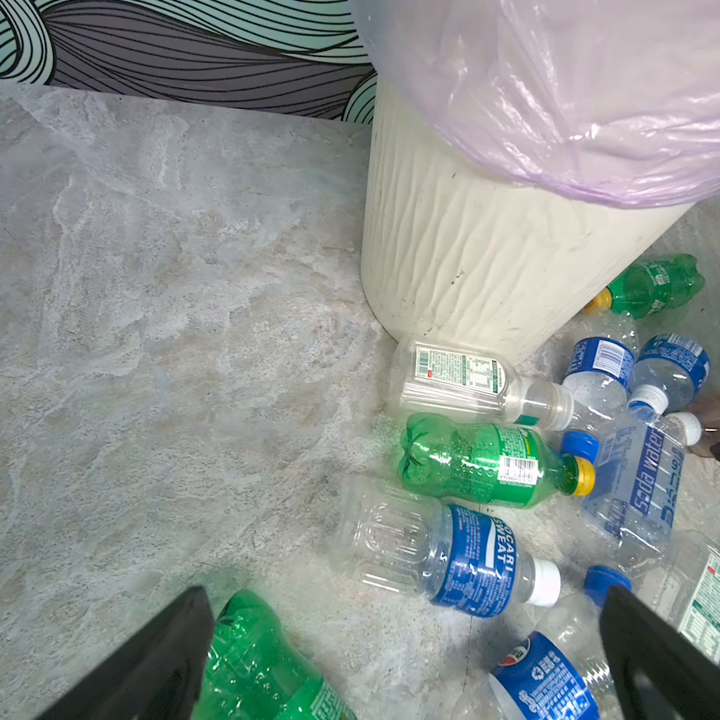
To push the Pocari bottle at (672, 366) away from the green bottle at (480, 463), which side of the Pocari bottle at (672, 366) does my hand go on, left or right, from the camera's view?
left
If air were blown at the green bottle at (480, 463) from the outside inward toward the photo's middle, which way would the green bottle at (480, 463) be pushed, left or right?
left
In a selfie-style mirrored version of this photo, is the Pocari bottle at (672, 366) on the right side?
no
